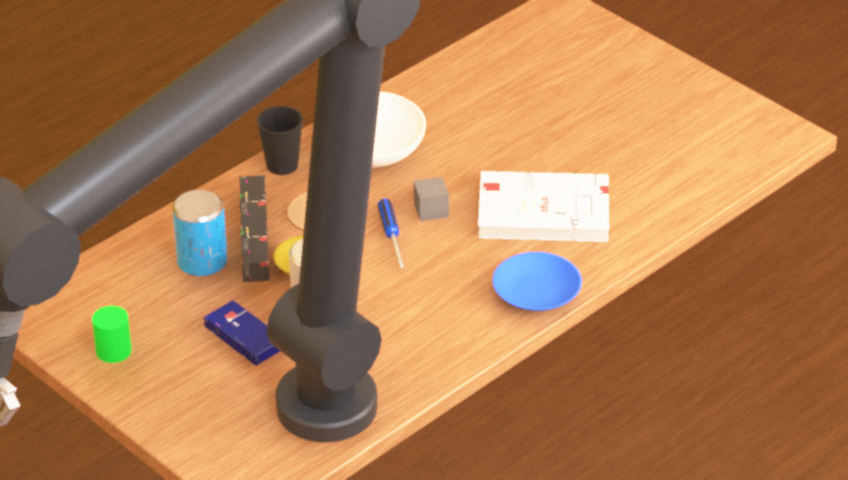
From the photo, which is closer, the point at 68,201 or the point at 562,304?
the point at 68,201

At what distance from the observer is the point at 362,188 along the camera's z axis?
321.6cm

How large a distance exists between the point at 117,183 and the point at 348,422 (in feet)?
2.155

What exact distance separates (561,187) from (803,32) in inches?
84.40

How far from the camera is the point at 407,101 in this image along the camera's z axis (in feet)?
12.911

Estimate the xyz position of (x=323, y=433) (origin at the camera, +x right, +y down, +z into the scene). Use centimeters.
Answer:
(-13.6, 26.1, 339.9)

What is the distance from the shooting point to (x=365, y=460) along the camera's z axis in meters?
3.415

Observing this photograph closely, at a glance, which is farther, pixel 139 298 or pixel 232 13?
pixel 232 13

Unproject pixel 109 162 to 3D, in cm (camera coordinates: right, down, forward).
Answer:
(-35.9, -8.8, 287.4)

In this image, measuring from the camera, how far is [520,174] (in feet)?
12.564

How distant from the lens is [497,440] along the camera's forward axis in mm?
4770

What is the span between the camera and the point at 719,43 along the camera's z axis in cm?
577.0

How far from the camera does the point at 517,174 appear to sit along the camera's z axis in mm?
3829

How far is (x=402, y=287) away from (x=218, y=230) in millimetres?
279

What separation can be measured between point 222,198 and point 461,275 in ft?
1.329

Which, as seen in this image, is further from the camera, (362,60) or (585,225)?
(585,225)

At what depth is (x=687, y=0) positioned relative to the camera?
590.6 cm
